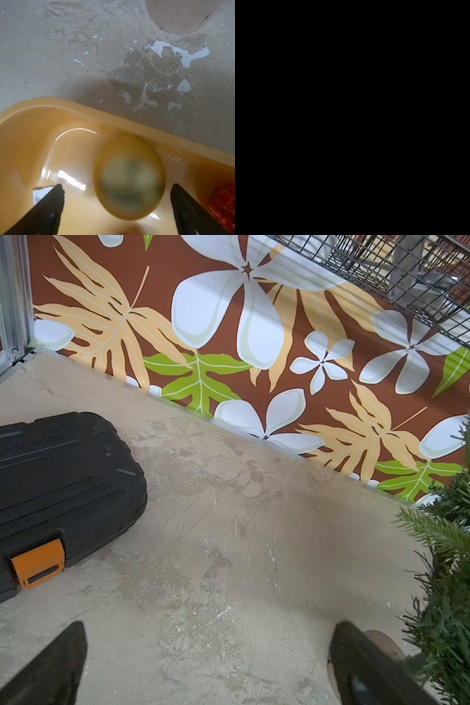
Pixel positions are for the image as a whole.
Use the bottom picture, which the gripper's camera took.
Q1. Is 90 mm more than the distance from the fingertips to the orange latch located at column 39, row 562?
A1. No

